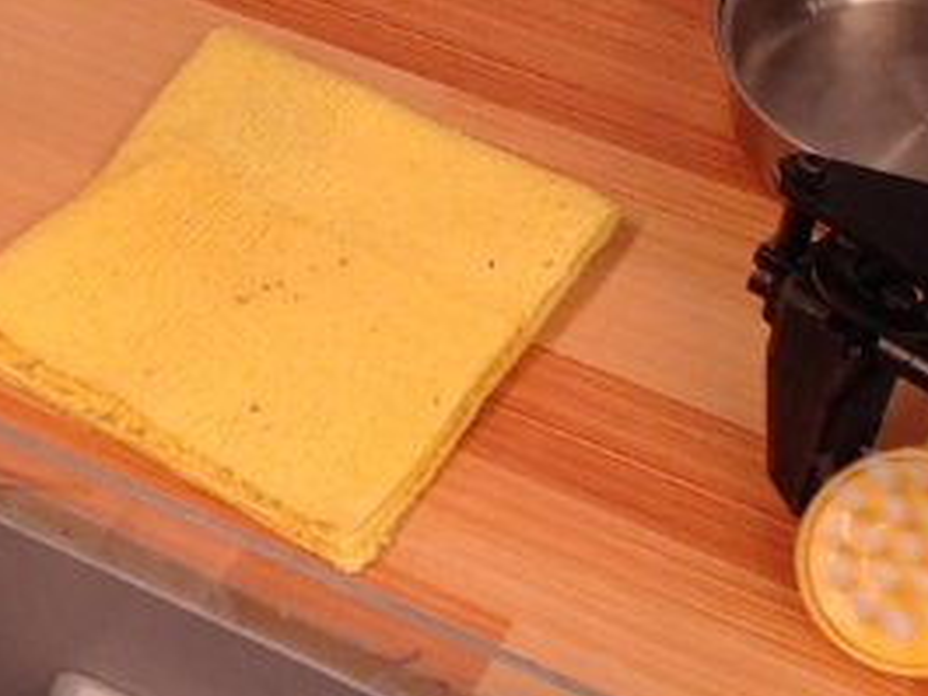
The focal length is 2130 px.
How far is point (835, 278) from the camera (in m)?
0.385
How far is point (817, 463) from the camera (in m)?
0.401
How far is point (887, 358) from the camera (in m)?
0.388
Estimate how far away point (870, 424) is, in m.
0.417
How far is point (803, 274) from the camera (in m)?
0.385
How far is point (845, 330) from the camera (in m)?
0.379
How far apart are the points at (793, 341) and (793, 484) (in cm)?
3.4
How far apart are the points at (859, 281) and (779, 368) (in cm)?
2.3
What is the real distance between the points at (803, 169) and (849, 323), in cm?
2.9
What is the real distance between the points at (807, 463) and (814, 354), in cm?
2.6
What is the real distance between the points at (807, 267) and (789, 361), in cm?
1.8
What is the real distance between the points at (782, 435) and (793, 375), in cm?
1.6
